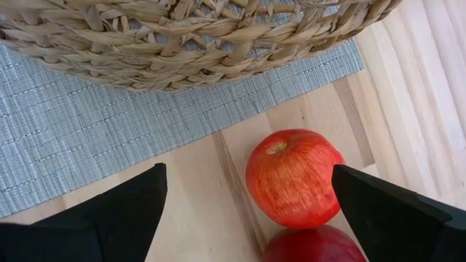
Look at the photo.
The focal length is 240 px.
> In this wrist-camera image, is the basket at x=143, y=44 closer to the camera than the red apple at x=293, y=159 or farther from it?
closer
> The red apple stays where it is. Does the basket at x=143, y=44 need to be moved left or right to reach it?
right
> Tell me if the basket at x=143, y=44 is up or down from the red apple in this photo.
up
